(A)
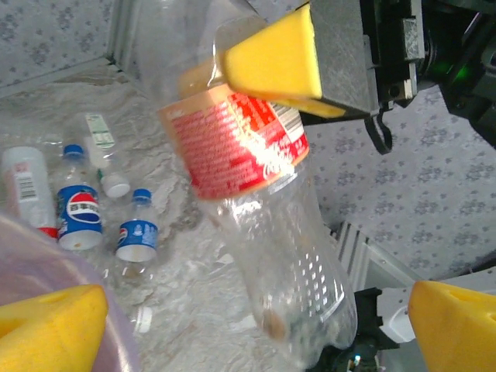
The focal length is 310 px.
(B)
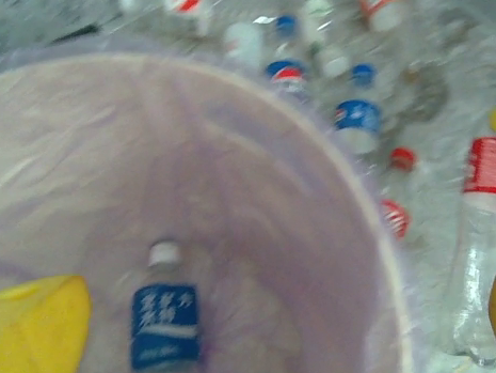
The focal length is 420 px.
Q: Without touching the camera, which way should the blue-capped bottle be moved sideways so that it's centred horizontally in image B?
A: left
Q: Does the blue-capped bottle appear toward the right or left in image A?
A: left
